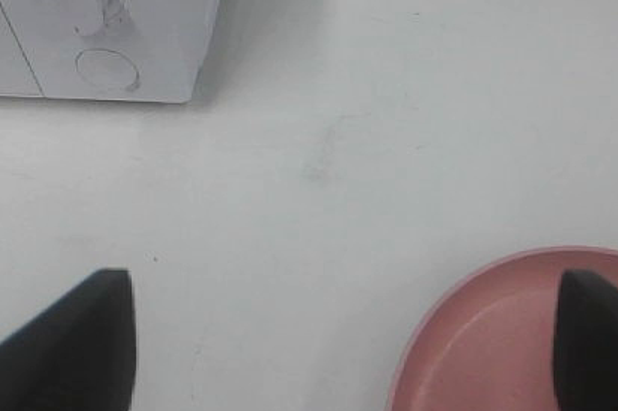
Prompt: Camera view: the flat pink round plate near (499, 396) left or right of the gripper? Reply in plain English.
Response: Horizontally, the flat pink round plate near (499, 396) is offset from the gripper to the right.

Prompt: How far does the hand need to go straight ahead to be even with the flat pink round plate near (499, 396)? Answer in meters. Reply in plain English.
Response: Along the gripper's pointing direction, the flat pink round plate near (499, 396) lies ahead of the fingertips by 0.191 m.

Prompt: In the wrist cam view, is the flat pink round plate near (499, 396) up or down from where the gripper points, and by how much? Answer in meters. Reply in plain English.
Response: The vertical component of the flat pink round plate near (499, 396)'s offset from the gripper axis, in the wrist image, is 0.181 m down.

